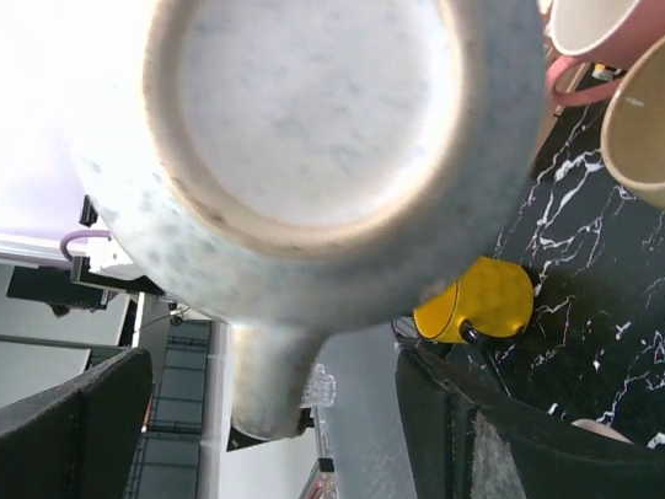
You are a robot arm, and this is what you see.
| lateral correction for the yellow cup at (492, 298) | right |
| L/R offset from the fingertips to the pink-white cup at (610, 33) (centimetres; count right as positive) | 18.4 |
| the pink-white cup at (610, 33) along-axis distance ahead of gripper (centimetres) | 19.9 |
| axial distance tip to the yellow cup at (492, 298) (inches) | 7.4 |
